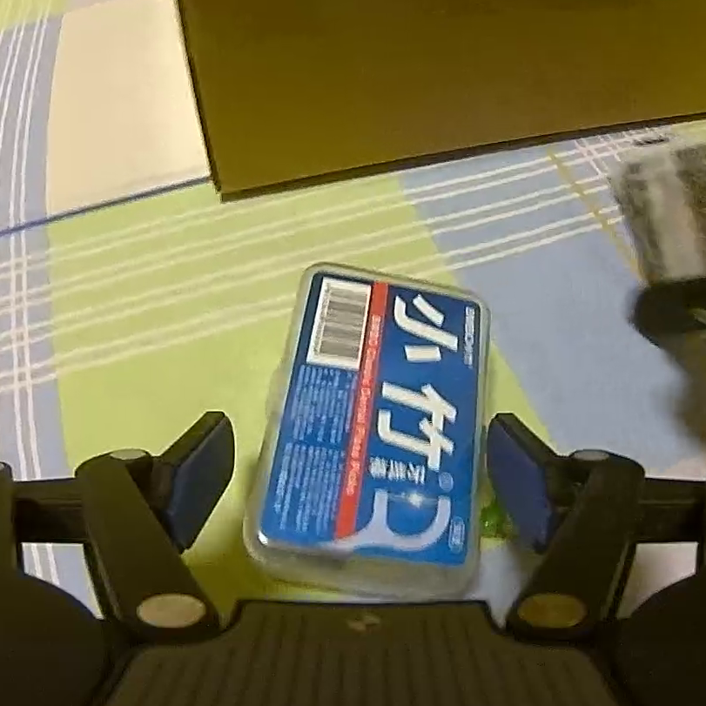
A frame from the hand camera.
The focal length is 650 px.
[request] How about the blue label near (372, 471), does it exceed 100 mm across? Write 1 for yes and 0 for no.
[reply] 0
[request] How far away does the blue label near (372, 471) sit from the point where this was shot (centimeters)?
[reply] 12.8 cm.
